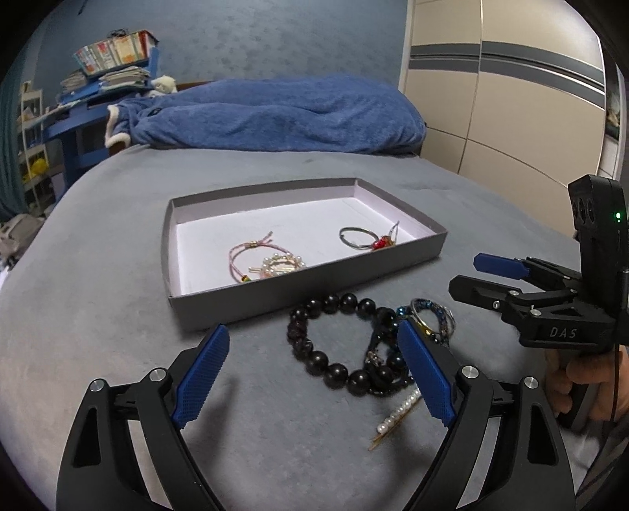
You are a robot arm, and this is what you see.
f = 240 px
Q1. From where this photo was taken, how far away is the surface at (189, 389)? Answer in cm. Number only.
A1. 6.6

Q2. What's the additional depth of the surface at (244, 128) compared with the surface at (342, 192)? Answer in cm. Number only.
A2. 41.5

Q3. i need the depth for the surface at (418, 346)
Answer in cm. Number only.
A3. 8.8

Q4. need distance the surface at (400, 371) to the surface at (189, 389)
Answer in cm. Number only.
A4. 12.5

Q5. What's the spatial distance between the surface at (370, 71) and the surface at (244, 128)? Answer in cm. Number only.
A5. 141.6

Q6. distance camera the surface at (400, 371)
Answer in cm. Number only.
A6. 13.8

Q7. As seen in the photo, which lies farther from the camera: the surface at (370, 71) or the surface at (307, 343)?
A7. surface at (370, 71)

Q8. Give the 3D distance separating the surface at (418, 346) and the surface at (307, 343). Answer in cm. Number only.
A8. 8.0

